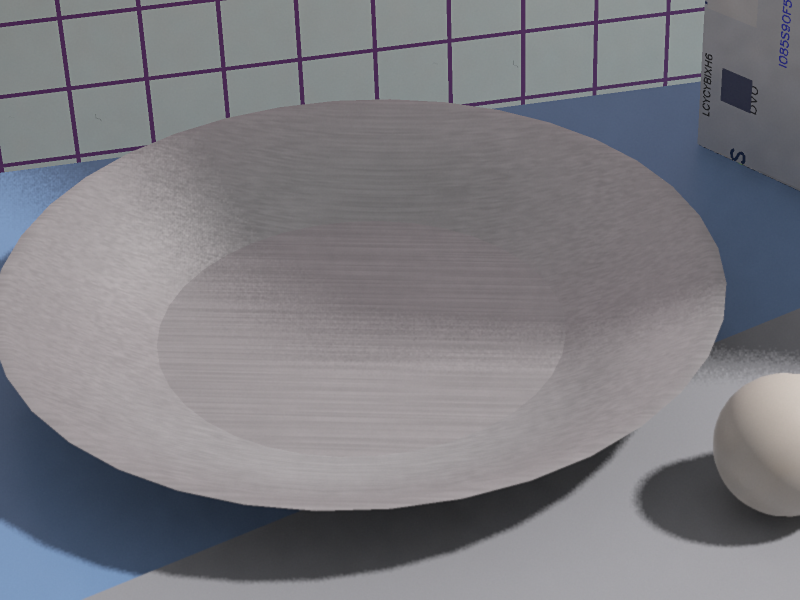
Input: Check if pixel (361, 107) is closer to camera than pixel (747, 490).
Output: Nope
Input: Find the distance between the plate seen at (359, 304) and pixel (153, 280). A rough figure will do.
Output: Approximately 6 cm.
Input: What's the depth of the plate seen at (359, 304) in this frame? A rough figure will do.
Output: The depth is 60 cm.
